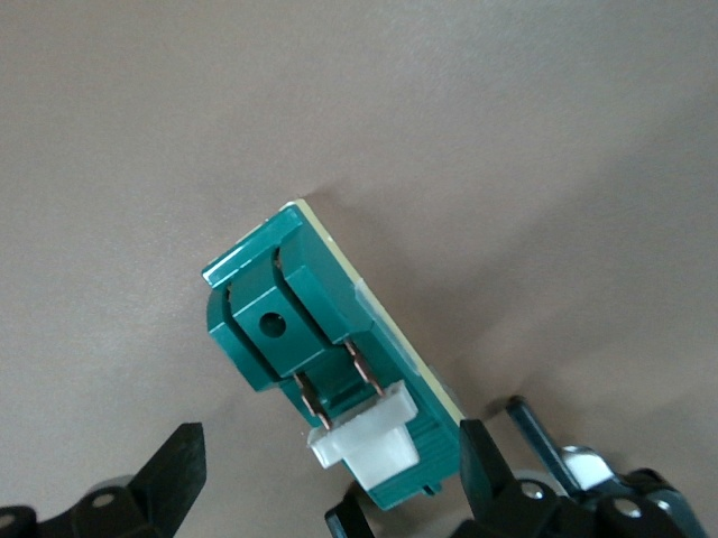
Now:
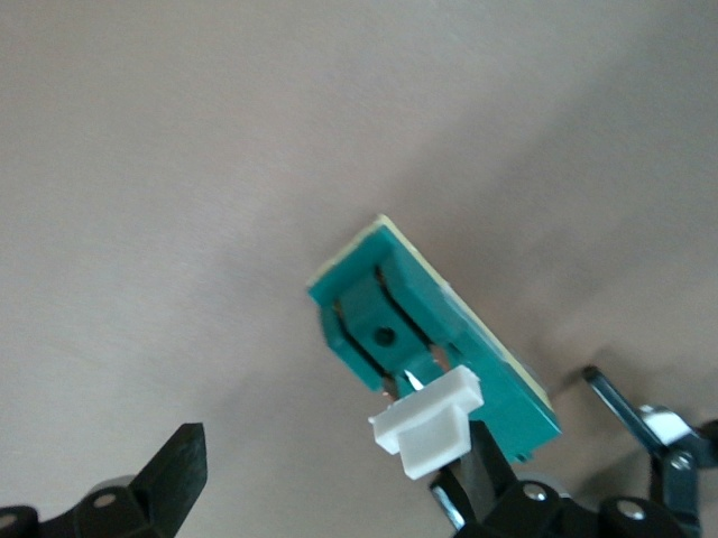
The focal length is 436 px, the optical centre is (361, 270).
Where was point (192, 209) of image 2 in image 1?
[91, 168]
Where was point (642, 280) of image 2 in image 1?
[577, 303]
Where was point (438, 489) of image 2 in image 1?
[333, 517]
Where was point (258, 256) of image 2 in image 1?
[160, 230]
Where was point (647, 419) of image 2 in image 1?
[569, 460]
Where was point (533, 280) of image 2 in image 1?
[461, 291]
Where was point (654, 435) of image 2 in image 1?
[573, 478]
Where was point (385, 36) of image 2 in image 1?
[321, 2]
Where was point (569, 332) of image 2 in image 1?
[496, 354]
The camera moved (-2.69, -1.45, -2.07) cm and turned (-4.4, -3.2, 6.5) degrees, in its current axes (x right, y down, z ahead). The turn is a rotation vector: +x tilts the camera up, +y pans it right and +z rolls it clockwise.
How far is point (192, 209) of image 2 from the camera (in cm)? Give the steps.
In image 1: (91, 168)
Lens distortion: small
Corrected for the turn = (91, 168) rotated by (4.4, 3.2, -6.5) degrees = (108, 166)
Shift in x = 108 - 192 = -84 px
Pixels from centre = 108 - 361 = -253 px
Depth = (focal length * move right - pixels from centre * move ahead) / shift = (436 * (-2.69) - (-253) * (-2.07)) / (-84) = (-1172.84 - 523.71) / (-84) = -1696.55 / (-84) = 20.2 cm
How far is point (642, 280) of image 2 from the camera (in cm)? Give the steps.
In image 1: (577, 303)
Lens distortion: small
Corrected for the turn = (577, 303) rotated by (4.4, 3.2, -6.5) degrees = (609, 243)
Shift in y = 243 - 280 = -37 px
Pixels from centre = 243 - 270 = -27 px
Depth = (focal length * move down - pixels from centre * move ahead) / shift = (436 * (-1.45) - (-27) * (-2.07)) / (-37) = (-632.2 - 55.89) / (-37) = -688.09 / (-37) = 18.6 cm
